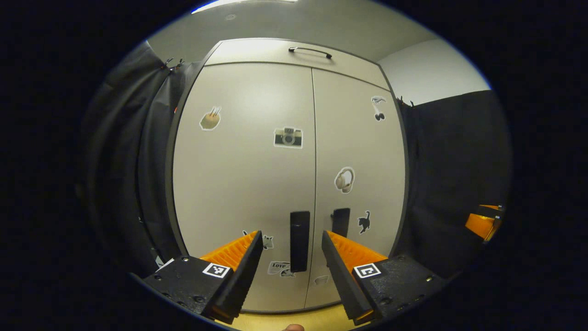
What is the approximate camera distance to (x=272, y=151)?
0.229 meters

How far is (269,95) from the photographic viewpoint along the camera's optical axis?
9.22 inches

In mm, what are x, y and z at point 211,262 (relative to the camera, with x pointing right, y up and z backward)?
(-58, -77, -72)

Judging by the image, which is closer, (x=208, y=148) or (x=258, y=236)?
(x=258, y=236)

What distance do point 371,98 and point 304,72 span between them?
0.173m

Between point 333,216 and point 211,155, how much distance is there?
0.239 m

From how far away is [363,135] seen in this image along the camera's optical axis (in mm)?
266

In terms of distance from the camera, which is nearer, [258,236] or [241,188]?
[258,236]

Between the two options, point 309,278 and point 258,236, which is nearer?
point 258,236

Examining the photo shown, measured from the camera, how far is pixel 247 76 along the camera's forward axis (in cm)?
22.8

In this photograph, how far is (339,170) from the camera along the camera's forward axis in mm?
250

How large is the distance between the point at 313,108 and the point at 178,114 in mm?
260

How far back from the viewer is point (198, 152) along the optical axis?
0.206 m

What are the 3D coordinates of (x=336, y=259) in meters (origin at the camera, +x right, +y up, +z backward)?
(0.033, -0.078, -0.087)

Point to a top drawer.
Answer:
[310, 49]

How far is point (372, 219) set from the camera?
260 mm

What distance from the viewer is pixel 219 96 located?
0.216 metres

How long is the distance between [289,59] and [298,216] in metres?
0.363
